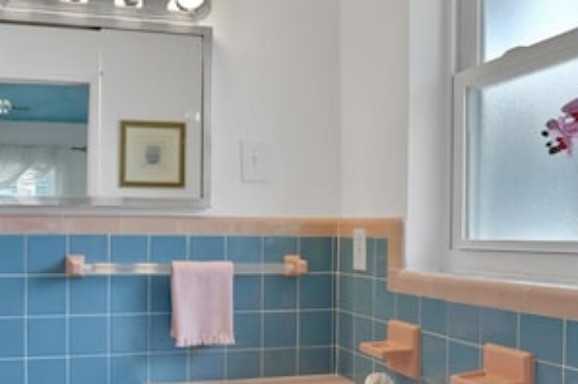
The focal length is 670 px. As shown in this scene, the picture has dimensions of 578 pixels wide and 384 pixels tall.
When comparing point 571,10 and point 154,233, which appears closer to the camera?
point 571,10

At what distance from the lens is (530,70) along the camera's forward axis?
4.89 ft

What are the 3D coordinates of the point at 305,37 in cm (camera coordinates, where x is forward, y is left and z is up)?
(213, -4, 47)

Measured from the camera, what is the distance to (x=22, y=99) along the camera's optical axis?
1817mm

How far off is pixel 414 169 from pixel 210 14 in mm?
780

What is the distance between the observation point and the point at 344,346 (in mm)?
2034

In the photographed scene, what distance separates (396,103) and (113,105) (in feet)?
2.57

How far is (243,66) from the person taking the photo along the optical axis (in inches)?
81.1

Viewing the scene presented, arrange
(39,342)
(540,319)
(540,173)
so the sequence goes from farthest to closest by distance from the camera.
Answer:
(39,342) → (540,173) → (540,319)

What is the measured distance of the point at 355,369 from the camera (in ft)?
6.41

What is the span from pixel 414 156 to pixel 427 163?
1.7 inches

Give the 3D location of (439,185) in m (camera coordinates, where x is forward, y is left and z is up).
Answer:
(1.76, -0.38, 0.01)

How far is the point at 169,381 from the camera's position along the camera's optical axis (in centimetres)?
191

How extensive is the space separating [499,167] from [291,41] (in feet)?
2.64

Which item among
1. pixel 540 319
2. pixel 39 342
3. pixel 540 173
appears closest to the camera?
pixel 540 319

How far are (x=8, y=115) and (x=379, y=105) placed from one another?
102 centimetres

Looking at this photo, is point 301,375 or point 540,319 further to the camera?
point 301,375

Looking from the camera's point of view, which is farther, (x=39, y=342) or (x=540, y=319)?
(x=39, y=342)

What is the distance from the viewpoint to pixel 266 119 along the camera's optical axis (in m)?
2.07

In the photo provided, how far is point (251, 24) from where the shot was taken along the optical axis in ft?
6.83

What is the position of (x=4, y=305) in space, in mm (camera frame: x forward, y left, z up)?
(1766, 778, -310)

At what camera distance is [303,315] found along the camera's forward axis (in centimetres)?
206

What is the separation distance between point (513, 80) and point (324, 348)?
3.18ft
